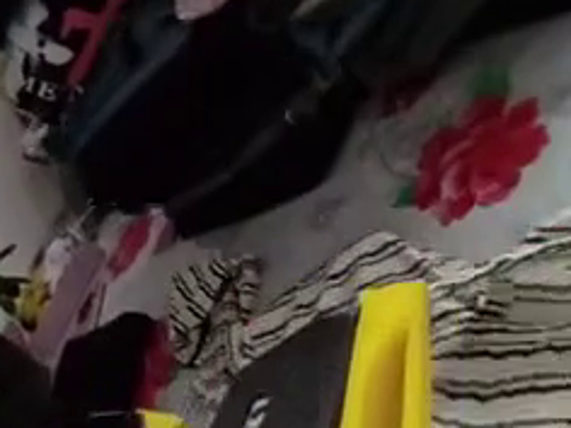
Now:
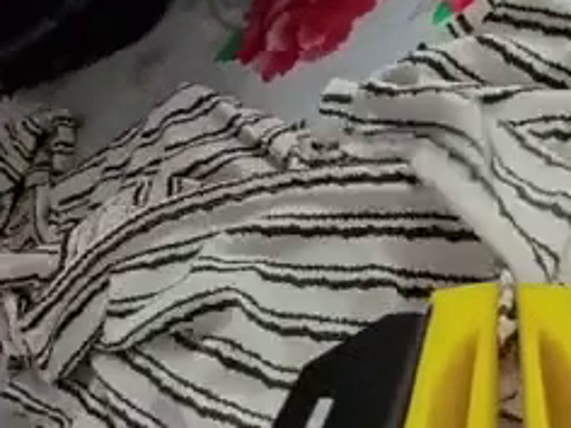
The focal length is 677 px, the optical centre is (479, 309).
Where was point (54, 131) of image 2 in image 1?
[239, 274]
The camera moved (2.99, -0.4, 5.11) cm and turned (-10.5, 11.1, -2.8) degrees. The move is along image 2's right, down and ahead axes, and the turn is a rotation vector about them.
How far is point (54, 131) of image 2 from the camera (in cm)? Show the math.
In image 1: (239, 274)
Lens distortion: too large to triangulate
Depth by eye ≈ 56.7 cm
